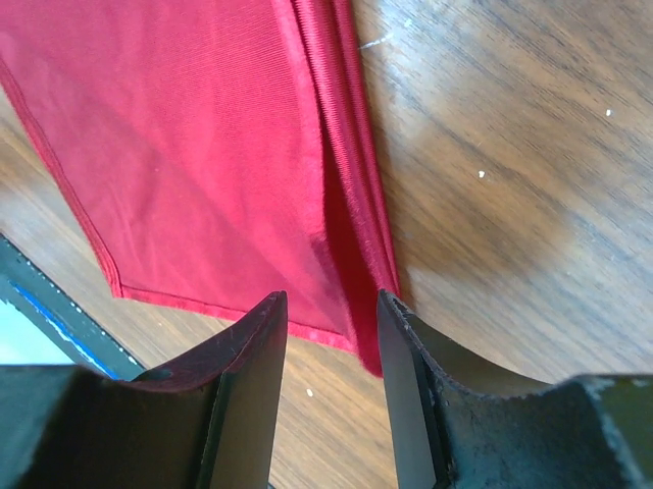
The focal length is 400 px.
1. Is pixel <59, 148> further away from the camera than the napkin @ <184, 152>?
yes
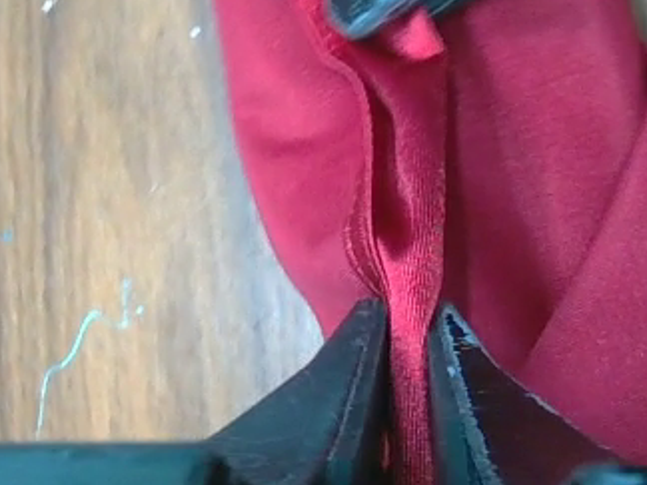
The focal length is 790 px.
2. Is the cloth @ <576, 188> further away from the camera than pixel <216, 252>?
no
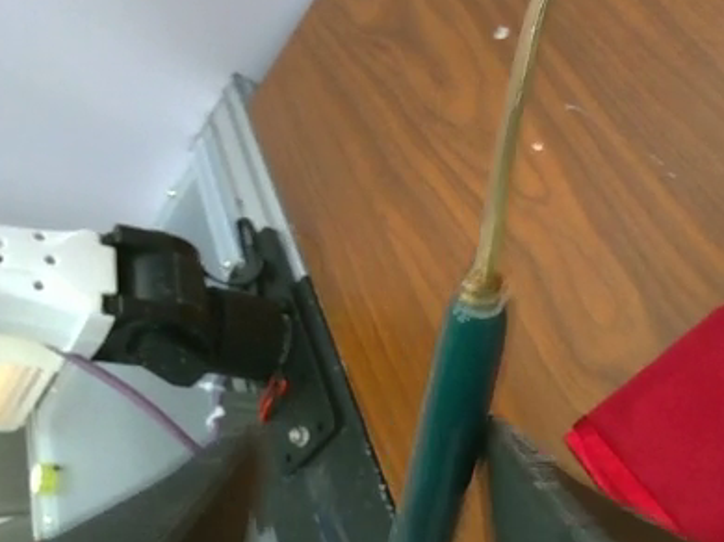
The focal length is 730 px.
3. Is pixel <64, 197> further away from the camera than the dark green handle @ <444, 429>?
yes
